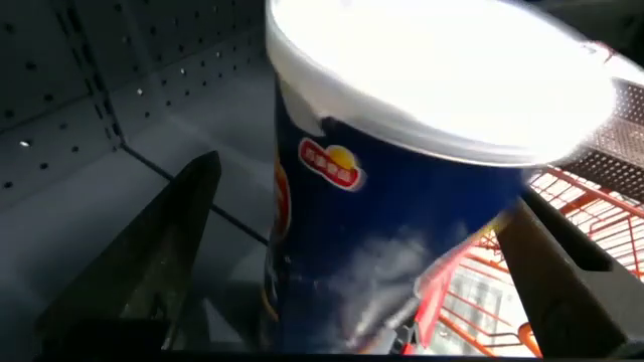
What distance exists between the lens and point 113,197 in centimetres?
25.3

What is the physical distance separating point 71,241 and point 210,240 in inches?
3.55

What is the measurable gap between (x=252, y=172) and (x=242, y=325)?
0.129 meters

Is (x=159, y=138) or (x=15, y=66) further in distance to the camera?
(x=159, y=138)

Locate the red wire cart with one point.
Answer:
(594, 221)

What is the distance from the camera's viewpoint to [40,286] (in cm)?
20.2

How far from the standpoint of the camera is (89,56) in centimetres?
23.9

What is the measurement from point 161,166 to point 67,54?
0.099 m

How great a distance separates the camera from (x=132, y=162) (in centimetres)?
27.9

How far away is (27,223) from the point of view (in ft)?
0.731

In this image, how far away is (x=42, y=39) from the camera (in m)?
0.210

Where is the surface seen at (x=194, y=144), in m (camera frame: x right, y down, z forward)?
(-0.115, -0.039, 0.302)

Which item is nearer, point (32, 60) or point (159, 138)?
point (32, 60)

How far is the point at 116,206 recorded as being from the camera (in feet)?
0.815

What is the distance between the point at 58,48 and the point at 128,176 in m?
0.099

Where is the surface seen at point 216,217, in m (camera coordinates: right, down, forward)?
(-0.081, 0.024, 0.256)

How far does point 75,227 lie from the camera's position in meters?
0.229
